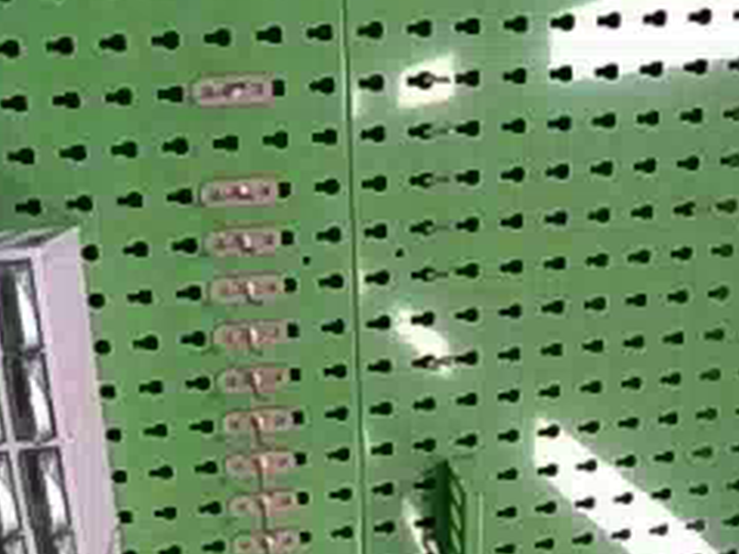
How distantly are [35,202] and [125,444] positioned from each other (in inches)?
10.65

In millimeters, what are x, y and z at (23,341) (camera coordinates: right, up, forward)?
(-273, -51, 496)

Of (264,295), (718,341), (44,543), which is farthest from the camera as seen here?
(718,341)

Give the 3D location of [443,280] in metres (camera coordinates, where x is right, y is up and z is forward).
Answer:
(0.077, -0.004, 0.733)

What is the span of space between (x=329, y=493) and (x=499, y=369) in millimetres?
238

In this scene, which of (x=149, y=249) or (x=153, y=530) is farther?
(x=153, y=530)

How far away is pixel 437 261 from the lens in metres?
0.73

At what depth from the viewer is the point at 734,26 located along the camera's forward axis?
2.461ft

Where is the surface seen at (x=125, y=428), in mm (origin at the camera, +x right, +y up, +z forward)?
(-262, -163, 685)

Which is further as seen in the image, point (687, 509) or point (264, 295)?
point (687, 509)

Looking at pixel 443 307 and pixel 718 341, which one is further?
pixel 718 341

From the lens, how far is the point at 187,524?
0.72 metres

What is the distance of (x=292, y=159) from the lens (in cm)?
67.2

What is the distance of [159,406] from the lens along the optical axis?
68.9cm

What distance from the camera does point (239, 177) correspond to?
2.175ft

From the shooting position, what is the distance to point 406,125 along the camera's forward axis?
2.266ft

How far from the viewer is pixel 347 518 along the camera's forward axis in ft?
2.51

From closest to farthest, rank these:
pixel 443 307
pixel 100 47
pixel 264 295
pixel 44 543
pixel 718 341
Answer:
1. pixel 44 543
2. pixel 100 47
3. pixel 264 295
4. pixel 443 307
5. pixel 718 341

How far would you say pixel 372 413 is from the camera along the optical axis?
2.451ft

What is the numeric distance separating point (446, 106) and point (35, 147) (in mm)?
408

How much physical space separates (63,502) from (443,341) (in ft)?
1.37

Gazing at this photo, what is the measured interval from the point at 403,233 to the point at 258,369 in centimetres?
21.1

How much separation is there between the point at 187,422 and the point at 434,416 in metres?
0.28
